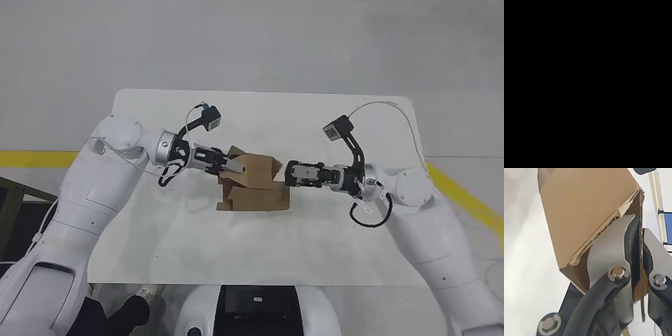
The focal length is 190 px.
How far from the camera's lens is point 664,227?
13.190 ft

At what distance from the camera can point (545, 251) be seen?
352 millimetres

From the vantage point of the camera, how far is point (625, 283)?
86 mm

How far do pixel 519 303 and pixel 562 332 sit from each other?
0.26 m

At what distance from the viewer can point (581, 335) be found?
0.228 feet

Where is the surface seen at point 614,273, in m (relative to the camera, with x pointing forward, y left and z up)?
(0.088, -0.012, -0.010)

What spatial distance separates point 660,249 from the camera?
0.325 feet

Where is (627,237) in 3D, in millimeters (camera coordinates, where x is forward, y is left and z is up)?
(97, -20, 8)

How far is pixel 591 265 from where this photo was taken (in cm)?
10.0

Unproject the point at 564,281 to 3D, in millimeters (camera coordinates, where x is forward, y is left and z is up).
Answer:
(412, 46, -58)

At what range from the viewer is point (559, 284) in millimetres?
399

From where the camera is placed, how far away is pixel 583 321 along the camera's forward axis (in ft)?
0.24

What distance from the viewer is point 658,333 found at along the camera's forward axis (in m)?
0.48

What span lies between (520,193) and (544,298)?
182 millimetres
